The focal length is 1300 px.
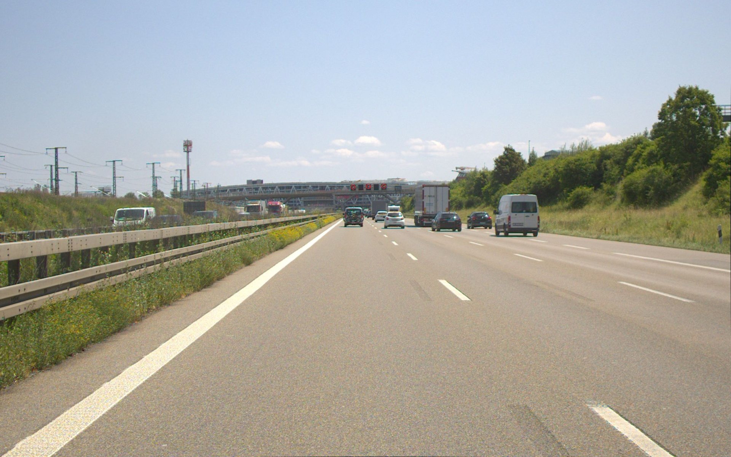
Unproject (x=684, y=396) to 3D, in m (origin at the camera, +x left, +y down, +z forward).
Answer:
(-2.64, 1.41, 10.73)

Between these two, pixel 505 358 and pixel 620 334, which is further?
pixel 620 334

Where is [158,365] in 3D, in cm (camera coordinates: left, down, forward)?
(199, 137, 1271)

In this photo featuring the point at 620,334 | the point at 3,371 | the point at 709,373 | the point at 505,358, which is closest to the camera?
the point at 3,371

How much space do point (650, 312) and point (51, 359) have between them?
10295 millimetres

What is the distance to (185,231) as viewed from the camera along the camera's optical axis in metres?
26.3

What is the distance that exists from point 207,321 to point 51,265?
245cm

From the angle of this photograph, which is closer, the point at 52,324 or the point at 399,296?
the point at 52,324

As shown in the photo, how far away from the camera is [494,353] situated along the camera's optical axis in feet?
45.6

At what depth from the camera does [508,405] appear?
10203mm

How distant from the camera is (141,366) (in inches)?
491

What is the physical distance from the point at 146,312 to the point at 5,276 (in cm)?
319

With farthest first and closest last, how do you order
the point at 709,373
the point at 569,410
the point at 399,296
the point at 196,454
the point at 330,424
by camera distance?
the point at 399,296 → the point at 709,373 → the point at 569,410 → the point at 330,424 → the point at 196,454

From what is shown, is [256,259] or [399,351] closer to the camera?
[399,351]

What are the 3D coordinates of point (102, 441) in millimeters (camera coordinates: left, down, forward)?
(1710, 1420, 8583)

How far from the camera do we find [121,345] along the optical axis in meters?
14.5

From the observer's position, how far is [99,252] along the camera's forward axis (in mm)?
18632

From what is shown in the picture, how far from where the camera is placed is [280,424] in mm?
9282

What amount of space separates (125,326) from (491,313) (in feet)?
19.5

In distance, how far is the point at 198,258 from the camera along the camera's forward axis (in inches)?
1032

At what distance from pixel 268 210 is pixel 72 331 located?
123ft

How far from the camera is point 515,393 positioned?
1079cm

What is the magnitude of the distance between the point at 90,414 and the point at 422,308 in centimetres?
1071
